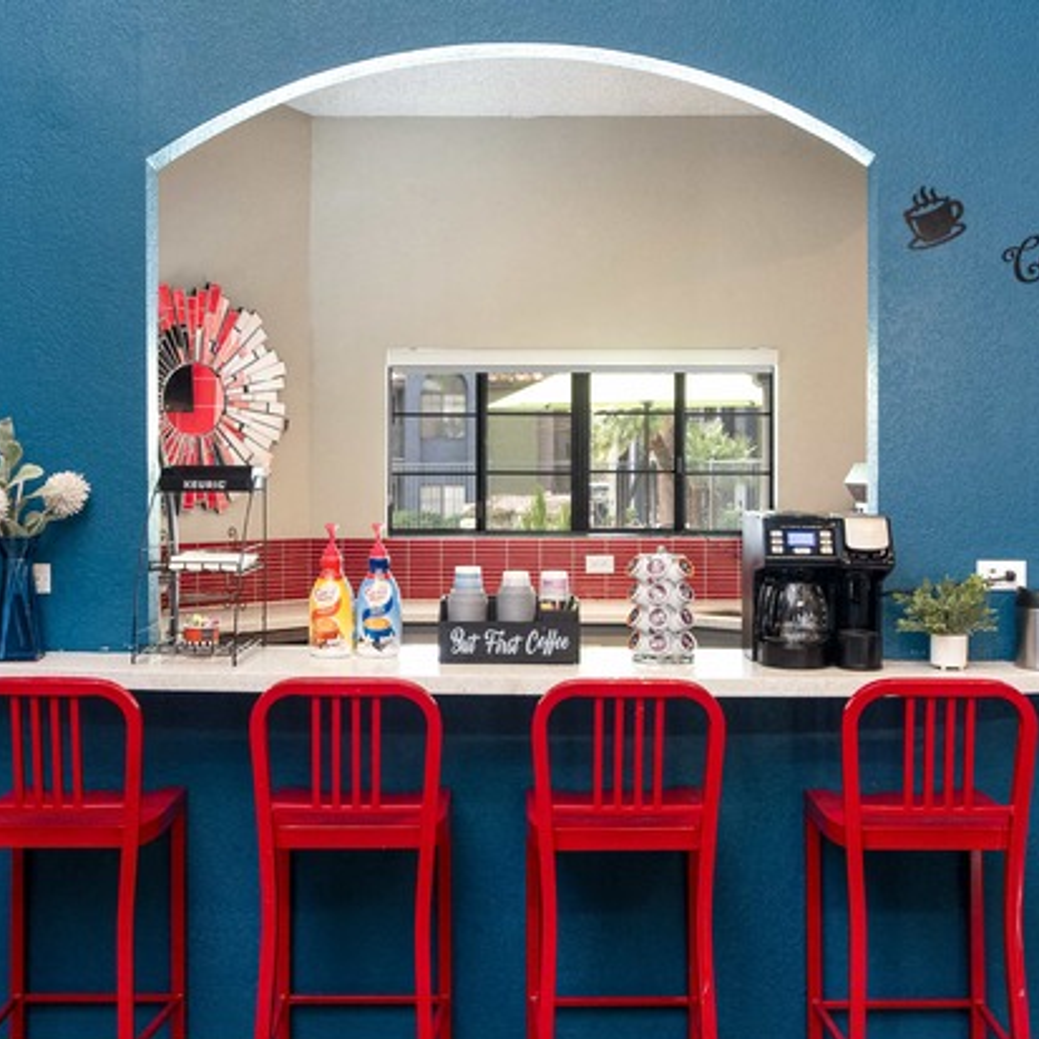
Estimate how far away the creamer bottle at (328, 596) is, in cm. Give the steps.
Edge pixels: (331, 523), (330, 654)
Actual size ≈ 31.4 cm
Apparent size = √((331 − 330)² + (654 − 523)²) = 131 px
Focal length ≈ 1110 px
Distance from the camera = focal length × actual size / apparent size = 1110 × 31.4 / 131 = 266.1 cm
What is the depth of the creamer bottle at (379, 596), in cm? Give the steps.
Edge pixels: (379, 524), (379, 654)
Actual size ≈ 31.1 cm
Apparent size = 654 − 524 = 130 px
Distance from the camera = focal length × actual size / apparent size = 1110 × 31.1 / 130 = 265.5 cm
